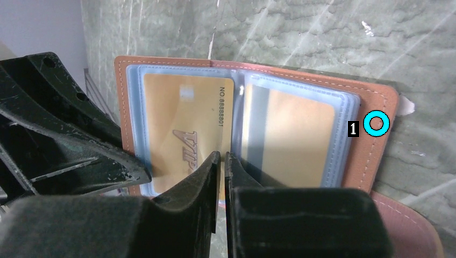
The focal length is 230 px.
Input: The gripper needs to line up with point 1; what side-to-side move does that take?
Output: In the left-right direction, point 1 is displaced from the claw by 6.0 centimeters to the right.
